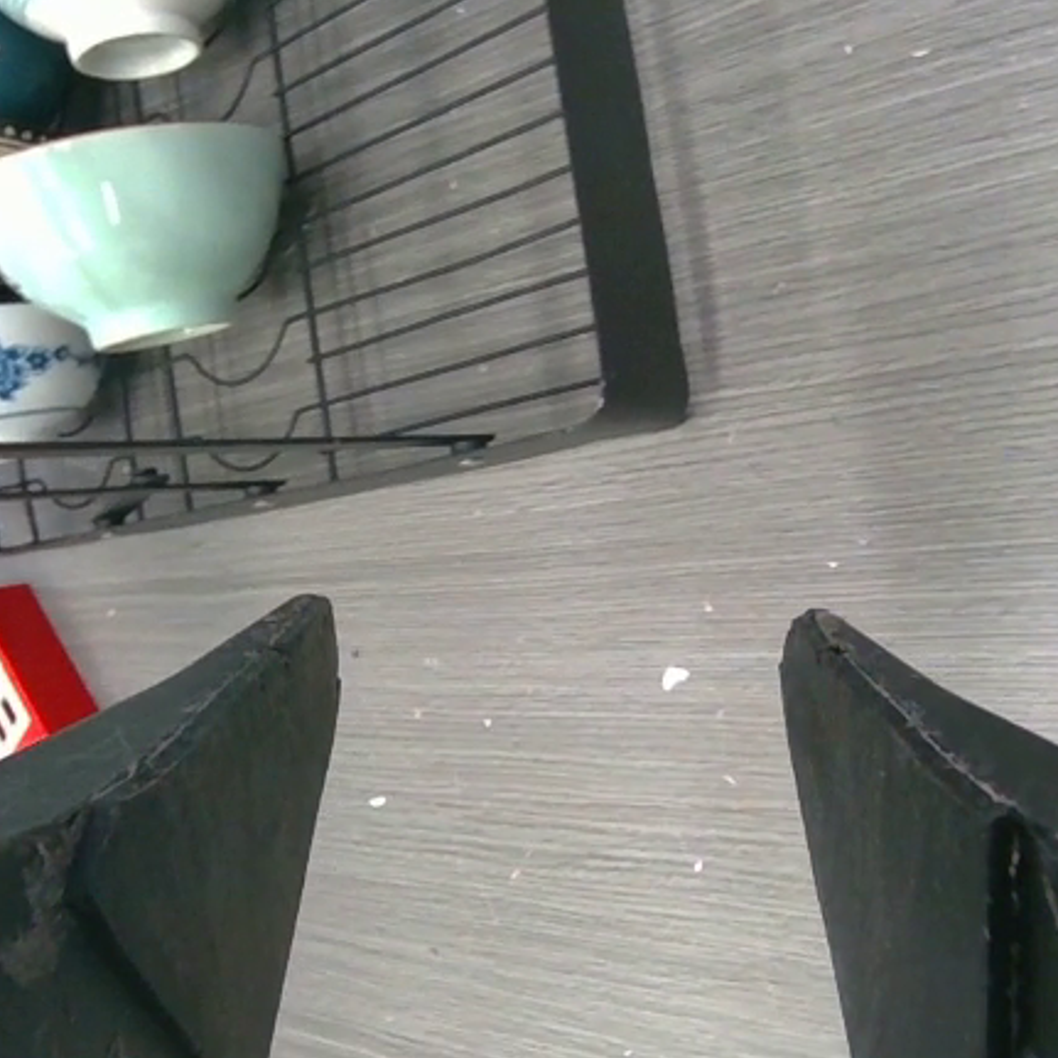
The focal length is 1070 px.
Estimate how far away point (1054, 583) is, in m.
0.29
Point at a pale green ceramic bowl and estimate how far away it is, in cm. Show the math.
Pixel: (126, 214)
Opposite edges: (117, 131), (152, 344)
Size in pixels = √((152 − 117)² + (344 − 131)²) = 216 px
Actual size ≈ 7.4 cm
Depth = focal length × actual size / size in pixels = 1070 × 7.4 / 216 = 36.7 cm
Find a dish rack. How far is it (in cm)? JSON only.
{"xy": [450, 339], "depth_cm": 39.6}
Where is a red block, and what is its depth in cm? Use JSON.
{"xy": [15, 695], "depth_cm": 52.0}
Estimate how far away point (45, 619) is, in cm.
55.7
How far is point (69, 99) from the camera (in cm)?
47.8
